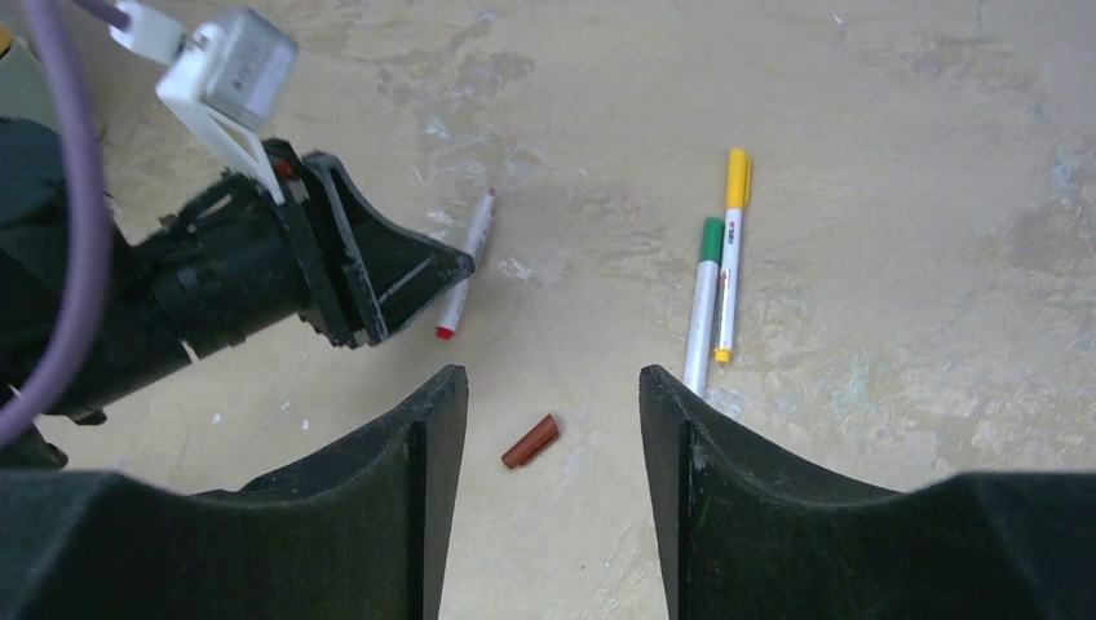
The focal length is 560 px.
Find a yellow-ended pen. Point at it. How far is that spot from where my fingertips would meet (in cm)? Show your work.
Where the fingertips would meet: at (552, 377), depth ≈ 15.0 cm
Yellow-ended pen: at (739, 164), depth ≈ 36.5 cm
Ahead = object depth - fingertip depth = 36.5 - 15.0 = 21.5 cm
Right of the fingertips ≈ 12.0 cm
Down from the fingertips ≈ -11.6 cm
Distance = sqrt(ahead^2 + right^2 + down^2) = sqrt(21.5^2 + 12.0^2 + (-11.6)^2) = 27.2 cm
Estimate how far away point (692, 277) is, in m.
0.365
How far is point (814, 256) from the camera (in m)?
0.354
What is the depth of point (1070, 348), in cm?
31.8
